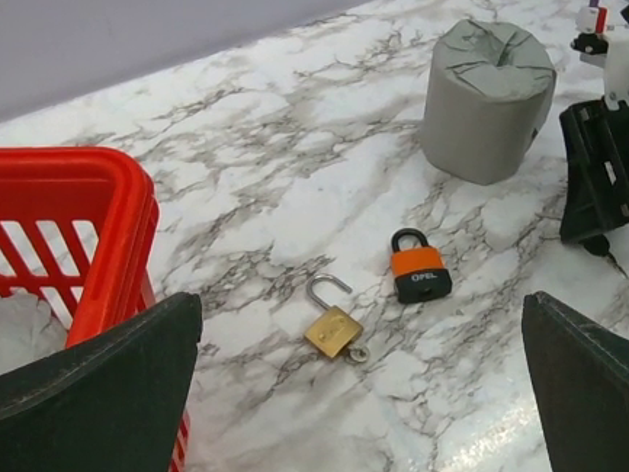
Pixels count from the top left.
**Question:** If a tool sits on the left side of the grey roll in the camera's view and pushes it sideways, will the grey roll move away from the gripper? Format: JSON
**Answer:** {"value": "yes"}

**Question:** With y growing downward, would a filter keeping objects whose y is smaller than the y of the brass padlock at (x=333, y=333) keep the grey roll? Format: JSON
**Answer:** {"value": "yes"}

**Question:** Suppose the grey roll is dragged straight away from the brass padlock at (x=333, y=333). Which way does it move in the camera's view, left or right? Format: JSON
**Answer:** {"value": "right"}

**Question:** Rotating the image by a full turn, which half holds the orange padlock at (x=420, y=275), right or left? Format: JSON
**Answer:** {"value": "right"}

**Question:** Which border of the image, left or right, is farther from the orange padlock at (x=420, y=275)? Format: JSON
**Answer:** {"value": "left"}

